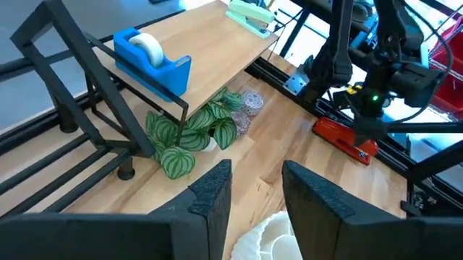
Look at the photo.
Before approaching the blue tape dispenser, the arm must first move 14.5 cm left and 5.7 cm up.
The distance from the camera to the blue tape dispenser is 32.5 cm.
